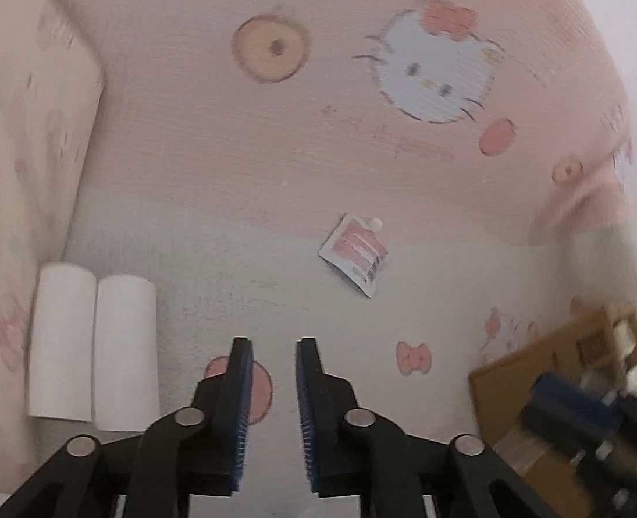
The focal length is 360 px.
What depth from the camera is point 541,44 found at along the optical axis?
1.106 ft

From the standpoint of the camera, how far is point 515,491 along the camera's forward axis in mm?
54

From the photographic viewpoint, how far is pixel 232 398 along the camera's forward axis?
3.41 inches

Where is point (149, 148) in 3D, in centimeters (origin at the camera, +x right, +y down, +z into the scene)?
(-14.6, -9.8, 27.7)

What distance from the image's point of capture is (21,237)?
0.559 ft

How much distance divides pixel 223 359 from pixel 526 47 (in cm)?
49.2

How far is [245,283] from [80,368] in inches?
6.30

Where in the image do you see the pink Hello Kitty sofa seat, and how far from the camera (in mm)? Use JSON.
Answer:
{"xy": [228, 272], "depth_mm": 300}

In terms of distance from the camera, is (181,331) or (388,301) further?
(388,301)

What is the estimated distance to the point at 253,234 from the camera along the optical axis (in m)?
0.331

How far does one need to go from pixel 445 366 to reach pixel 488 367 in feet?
0.181

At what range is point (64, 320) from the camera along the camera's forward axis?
0.174 meters

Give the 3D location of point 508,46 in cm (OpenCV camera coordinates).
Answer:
(24.0, -25.6, 33.6)

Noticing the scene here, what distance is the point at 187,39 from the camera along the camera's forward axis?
225 mm

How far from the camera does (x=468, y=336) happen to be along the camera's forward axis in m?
0.426

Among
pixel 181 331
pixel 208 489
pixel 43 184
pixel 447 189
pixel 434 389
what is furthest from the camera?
pixel 447 189

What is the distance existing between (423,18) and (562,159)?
38.5cm

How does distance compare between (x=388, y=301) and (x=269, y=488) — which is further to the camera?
(x=388, y=301)

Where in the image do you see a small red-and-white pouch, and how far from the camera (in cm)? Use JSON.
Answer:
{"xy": [355, 255], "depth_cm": 38.3}

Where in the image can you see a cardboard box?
(557, 366)
